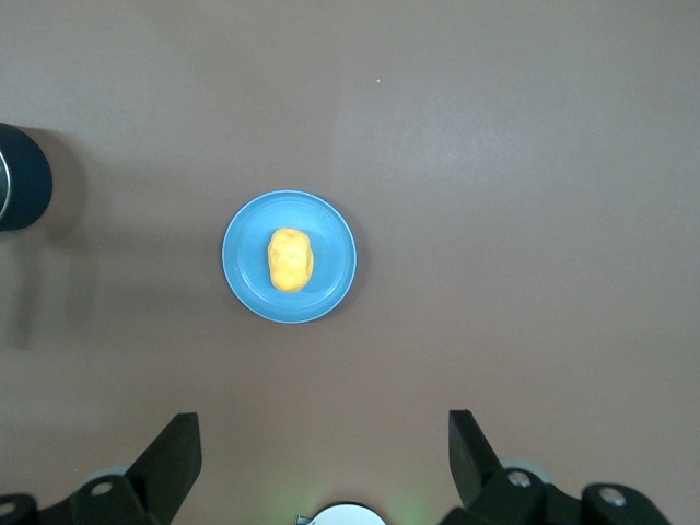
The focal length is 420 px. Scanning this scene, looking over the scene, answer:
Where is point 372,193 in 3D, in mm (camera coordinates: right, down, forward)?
(29, -105, 624)

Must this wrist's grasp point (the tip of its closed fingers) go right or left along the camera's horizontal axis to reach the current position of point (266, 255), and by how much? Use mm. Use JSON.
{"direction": "left", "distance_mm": 119}

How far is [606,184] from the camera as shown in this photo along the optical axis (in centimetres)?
61.1

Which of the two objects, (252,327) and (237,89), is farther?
(252,327)

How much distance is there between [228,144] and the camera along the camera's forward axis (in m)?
0.618

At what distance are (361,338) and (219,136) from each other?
14.63 inches

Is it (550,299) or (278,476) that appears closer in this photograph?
(550,299)

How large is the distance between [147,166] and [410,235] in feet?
1.334

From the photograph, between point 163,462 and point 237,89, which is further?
point 237,89

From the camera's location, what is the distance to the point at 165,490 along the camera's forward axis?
121 millimetres

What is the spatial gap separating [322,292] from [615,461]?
0.556 m

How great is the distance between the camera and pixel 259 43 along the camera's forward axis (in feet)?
1.942

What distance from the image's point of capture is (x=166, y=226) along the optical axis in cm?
64.4

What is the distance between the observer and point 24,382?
27.43 inches

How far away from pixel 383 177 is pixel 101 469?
686 millimetres

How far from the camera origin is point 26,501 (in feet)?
0.320

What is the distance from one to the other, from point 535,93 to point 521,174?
11.3 centimetres

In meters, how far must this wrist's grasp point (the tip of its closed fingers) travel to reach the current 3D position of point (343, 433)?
0.575

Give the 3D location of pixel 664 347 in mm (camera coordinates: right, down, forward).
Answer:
(484, 129, 651)

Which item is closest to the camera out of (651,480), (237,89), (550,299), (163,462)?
(163,462)

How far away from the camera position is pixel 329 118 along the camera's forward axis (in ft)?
1.993

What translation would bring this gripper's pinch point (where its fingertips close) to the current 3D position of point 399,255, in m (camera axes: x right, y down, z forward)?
(0.082, -0.073, 0.476)

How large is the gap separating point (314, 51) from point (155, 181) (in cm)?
30.0

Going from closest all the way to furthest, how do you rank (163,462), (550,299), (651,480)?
(163,462)
(550,299)
(651,480)

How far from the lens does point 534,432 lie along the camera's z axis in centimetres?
68.4

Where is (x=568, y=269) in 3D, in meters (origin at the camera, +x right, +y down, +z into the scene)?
(0.325, 0.008, 0.635)

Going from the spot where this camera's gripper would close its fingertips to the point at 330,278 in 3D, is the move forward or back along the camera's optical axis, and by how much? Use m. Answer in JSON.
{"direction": "forward", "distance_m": 0.475}
